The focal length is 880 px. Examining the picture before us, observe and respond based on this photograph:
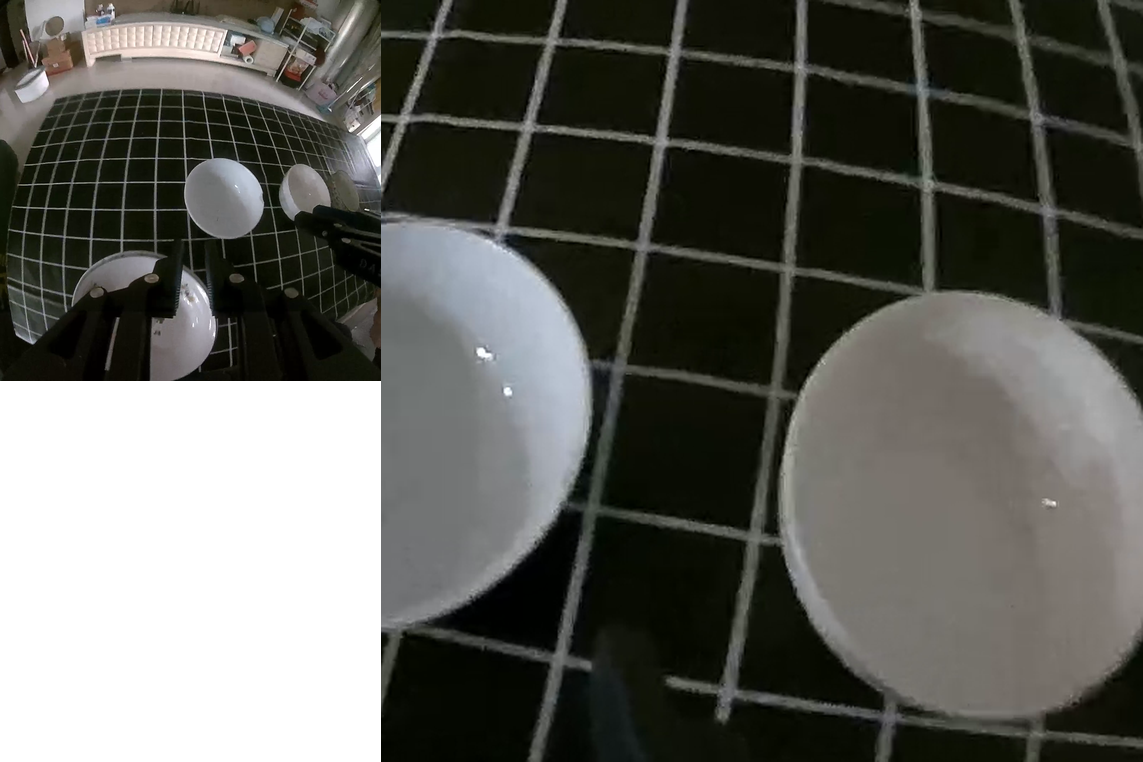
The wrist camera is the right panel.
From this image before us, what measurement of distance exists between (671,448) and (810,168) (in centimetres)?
11.5

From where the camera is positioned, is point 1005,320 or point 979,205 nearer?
point 1005,320

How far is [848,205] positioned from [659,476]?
11.8 cm

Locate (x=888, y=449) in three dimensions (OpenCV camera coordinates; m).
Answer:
(0.035, 0.018, 0.238)

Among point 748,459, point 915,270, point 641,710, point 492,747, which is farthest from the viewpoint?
point 915,270

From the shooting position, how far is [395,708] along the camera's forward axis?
21.9 centimetres

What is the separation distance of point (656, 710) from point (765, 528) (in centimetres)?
15.7

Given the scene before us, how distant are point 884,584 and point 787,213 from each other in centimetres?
13.4

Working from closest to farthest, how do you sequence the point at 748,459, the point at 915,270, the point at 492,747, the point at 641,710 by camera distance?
the point at 641,710 → the point at 492,747 → the point at 748,459 → the point at 915,270

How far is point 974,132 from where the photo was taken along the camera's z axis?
12.76 inches

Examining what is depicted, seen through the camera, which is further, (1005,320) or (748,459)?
(748,459)

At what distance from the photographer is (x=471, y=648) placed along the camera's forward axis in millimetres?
229

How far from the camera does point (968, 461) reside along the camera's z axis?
24.5 cm

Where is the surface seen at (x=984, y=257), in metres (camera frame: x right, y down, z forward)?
(0.081, -0.043, 0.301)

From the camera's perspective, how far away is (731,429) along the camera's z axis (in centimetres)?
26.5

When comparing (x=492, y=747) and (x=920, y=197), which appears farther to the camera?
(x=920, y=197)

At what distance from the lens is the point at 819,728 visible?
23.4 centimetres

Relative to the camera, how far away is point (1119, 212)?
0.319 meters

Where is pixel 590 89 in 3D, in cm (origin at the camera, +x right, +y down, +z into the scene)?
(-5.9, -11.0, 31.1)

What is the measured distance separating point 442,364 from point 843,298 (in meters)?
0.130

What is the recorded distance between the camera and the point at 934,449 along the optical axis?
9.57 inches

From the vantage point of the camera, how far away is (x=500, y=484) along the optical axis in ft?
0.741

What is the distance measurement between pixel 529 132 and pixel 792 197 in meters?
0.097
